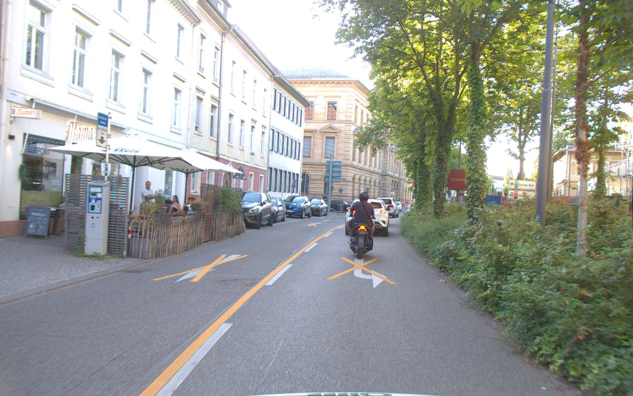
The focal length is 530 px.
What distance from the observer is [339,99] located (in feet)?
234

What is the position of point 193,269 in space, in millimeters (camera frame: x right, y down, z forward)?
(-2717, 1499, 11274)

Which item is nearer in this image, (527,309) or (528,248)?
(527,309)

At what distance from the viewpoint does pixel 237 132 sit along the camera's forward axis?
37.1 m

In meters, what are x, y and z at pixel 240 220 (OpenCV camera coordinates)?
(-3.27, 1.00, 21.42)

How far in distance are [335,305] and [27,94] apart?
1159 cm

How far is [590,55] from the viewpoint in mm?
7206

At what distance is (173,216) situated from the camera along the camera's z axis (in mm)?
17049

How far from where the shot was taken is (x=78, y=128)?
17.3 meters

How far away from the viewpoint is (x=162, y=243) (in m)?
13.4

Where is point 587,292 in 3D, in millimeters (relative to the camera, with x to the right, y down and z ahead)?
(2558, 890, 5114)

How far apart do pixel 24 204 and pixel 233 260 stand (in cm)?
655

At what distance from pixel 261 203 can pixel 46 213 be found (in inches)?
473

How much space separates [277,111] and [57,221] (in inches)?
1338

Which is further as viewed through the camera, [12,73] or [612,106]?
[612,106]

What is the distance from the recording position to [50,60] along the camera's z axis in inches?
620

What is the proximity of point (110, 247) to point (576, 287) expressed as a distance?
35.6 feet

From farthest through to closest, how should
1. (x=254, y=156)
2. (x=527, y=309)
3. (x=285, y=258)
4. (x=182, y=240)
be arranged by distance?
(x=254, y=156), (x=182, y=240), (x=285, y=258), (x=527, y=309)

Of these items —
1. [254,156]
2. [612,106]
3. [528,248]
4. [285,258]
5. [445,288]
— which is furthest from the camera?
[254,156]

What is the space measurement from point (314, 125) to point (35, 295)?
6486 centimetres

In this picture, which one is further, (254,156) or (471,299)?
(254,156)

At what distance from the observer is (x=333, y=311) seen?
7257mm

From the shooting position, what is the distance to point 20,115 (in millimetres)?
13960
